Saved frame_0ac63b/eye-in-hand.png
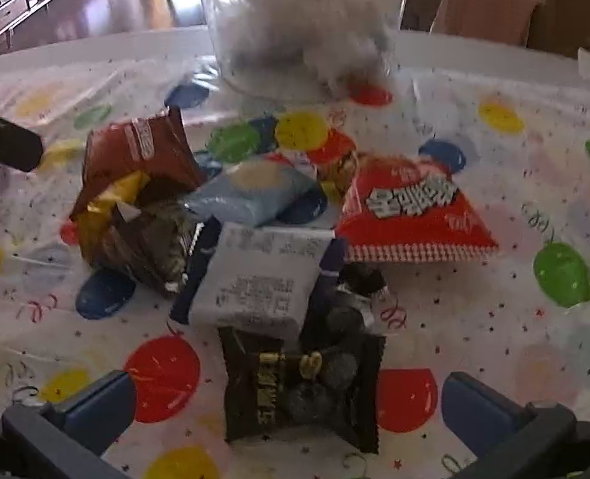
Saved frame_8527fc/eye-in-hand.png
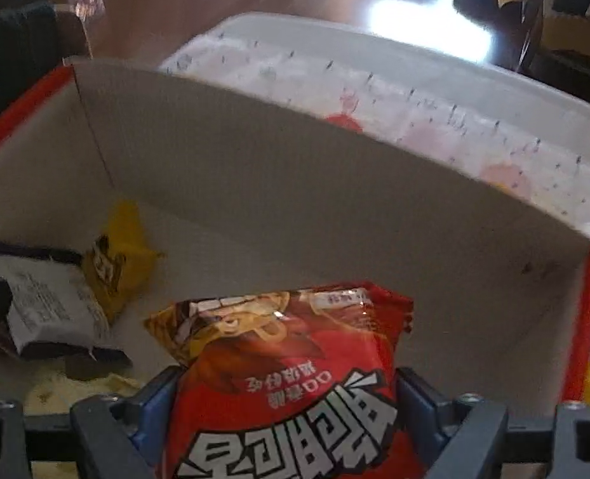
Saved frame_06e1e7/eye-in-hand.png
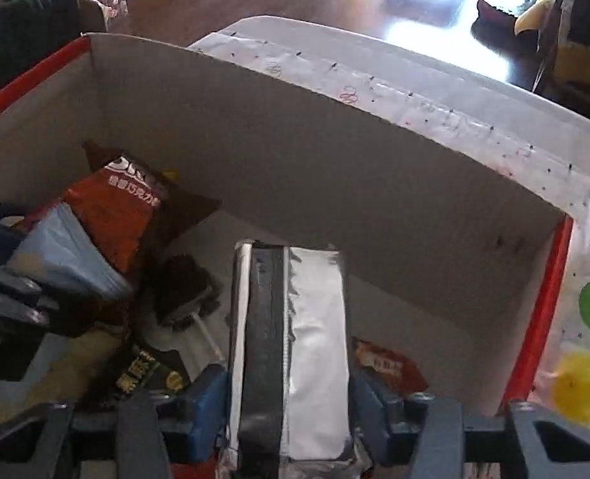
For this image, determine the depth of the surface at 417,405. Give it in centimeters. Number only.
10

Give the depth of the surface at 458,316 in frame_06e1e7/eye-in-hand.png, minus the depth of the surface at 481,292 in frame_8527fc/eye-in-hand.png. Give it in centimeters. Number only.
3

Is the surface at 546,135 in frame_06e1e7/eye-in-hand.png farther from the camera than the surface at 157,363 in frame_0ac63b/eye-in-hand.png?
yes

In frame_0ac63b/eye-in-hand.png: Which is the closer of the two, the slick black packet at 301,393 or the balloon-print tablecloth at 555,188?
slick black packet

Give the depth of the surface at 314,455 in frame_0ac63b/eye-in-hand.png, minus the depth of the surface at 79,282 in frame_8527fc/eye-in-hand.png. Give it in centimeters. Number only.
-4

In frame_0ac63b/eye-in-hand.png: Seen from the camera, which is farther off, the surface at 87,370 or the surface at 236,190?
surface at 236,190

